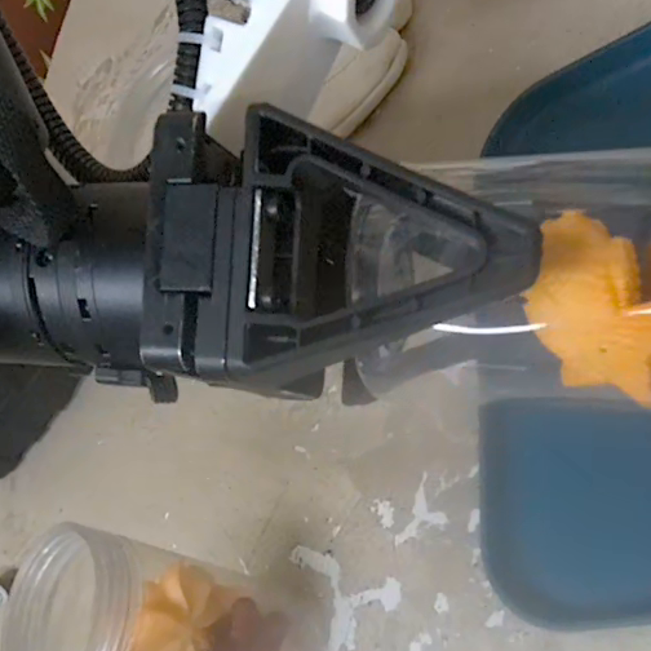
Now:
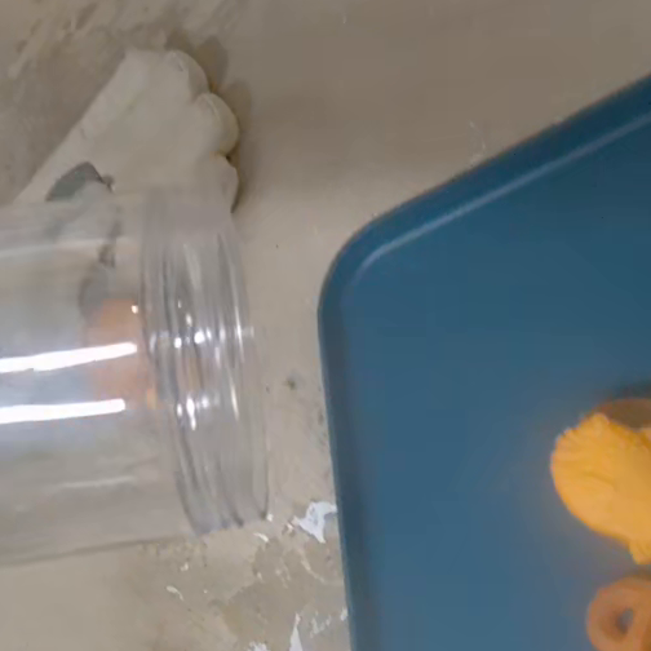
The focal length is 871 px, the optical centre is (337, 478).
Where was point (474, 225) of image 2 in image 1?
out of view
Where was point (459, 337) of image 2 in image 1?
hidden
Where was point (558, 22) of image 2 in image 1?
out of view
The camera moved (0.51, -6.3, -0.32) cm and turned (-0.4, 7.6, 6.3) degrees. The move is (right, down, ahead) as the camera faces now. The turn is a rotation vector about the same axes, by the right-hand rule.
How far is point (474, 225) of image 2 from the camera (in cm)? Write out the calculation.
In image 1: out of view, so can't triangulate
Depth by eye ≈ 36.3 cm
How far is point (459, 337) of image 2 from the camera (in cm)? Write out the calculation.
In image 1: hidden, so can't triangulate
Depth by eye ≈ 35.8 cm
